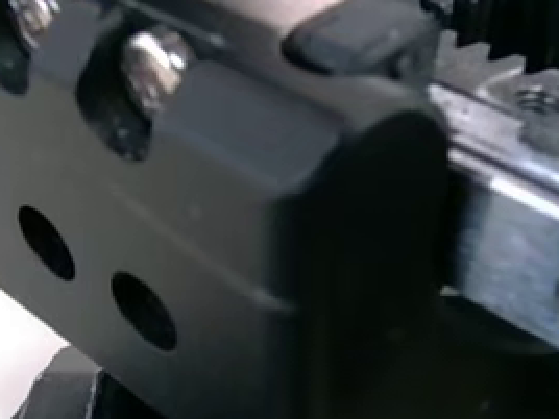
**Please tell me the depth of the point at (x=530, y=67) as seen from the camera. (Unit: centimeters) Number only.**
7.0

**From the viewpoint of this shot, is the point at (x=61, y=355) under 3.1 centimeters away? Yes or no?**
No.

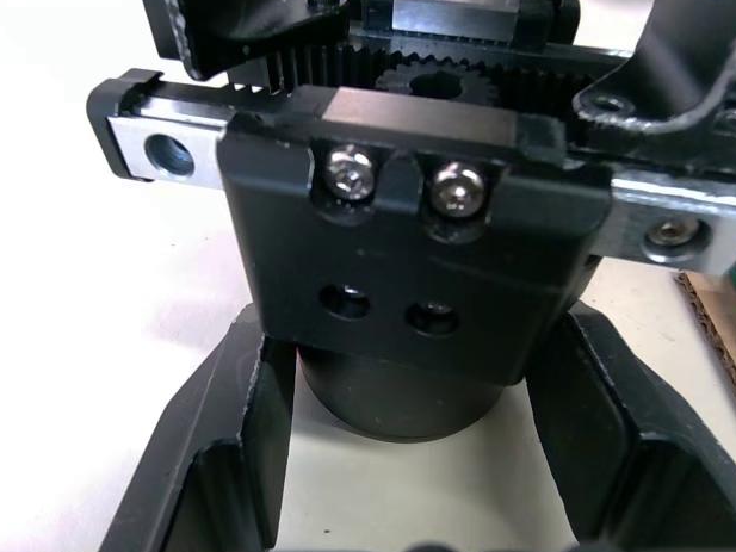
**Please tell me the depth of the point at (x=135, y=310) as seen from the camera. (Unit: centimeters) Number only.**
11.2

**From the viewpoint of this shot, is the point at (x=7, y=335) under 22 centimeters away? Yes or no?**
Yes.

